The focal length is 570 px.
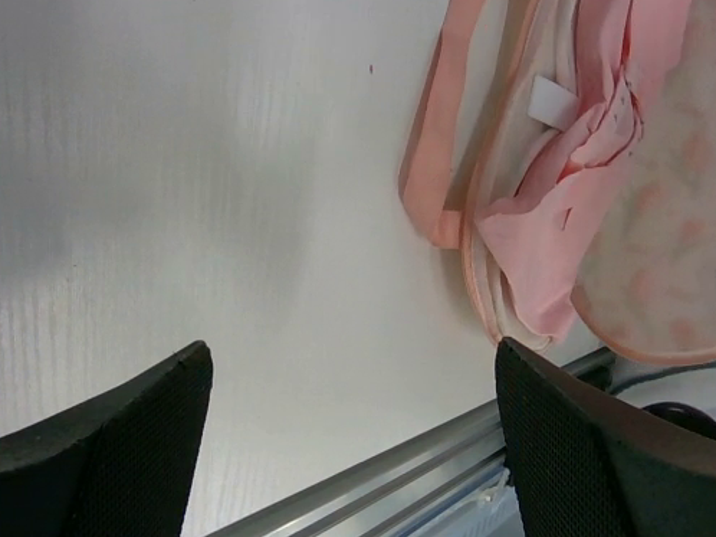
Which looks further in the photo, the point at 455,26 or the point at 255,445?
the point at 455,26

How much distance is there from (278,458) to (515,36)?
0.26 metres

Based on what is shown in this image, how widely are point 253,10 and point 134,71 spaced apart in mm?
49

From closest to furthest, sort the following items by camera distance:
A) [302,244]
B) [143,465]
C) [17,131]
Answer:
[143,465]
[17,131]
[302,244]

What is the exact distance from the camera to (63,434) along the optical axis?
0.09 m

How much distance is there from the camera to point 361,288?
0.912ft

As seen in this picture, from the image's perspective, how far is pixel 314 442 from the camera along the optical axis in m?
0.28

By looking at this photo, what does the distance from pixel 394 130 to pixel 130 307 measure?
0.468ft

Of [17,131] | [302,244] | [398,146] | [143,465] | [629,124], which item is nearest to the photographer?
[143,465]

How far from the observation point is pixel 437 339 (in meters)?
0.34

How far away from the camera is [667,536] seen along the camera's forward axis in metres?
0.07

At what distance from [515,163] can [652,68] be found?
0.16 m

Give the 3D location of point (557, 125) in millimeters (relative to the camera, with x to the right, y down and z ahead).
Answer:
(120, -85, 340)

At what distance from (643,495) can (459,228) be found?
0.816 feet

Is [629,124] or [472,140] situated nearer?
[472,140]

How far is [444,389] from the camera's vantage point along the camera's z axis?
1.209 ft

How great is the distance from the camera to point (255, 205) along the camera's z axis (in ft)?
0.71

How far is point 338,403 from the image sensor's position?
11.38 inches

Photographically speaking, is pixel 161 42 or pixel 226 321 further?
pixel 226 321

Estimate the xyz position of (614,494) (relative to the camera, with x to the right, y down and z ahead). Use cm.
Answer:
(3.6, 3.2, 7.9)

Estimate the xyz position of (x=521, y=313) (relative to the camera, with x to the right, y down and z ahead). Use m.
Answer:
(0.100, 0.028, 0.347)

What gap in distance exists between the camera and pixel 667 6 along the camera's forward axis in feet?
1.29

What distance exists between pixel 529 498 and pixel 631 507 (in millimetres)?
47
